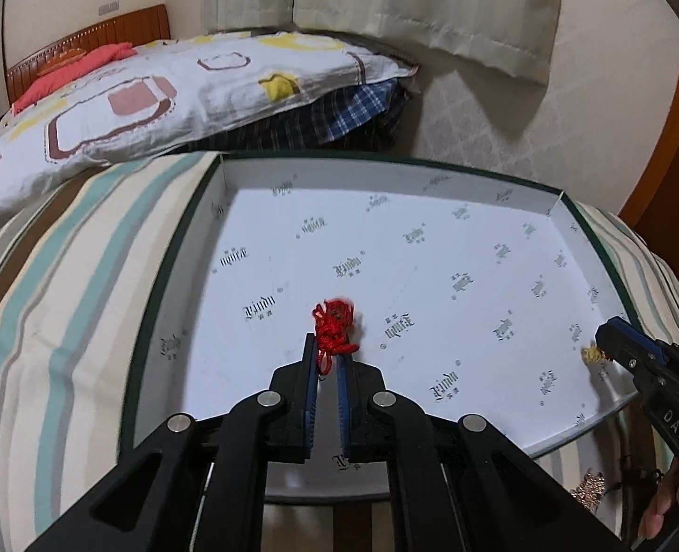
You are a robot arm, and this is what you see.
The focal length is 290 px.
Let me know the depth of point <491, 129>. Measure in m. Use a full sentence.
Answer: In camera coordinates, point <491, 129> has a depth of 0.658m.
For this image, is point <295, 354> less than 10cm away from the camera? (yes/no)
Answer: No
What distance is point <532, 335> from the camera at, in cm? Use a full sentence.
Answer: The z-distance from the camera to point <532, 335> is 16.1cm.
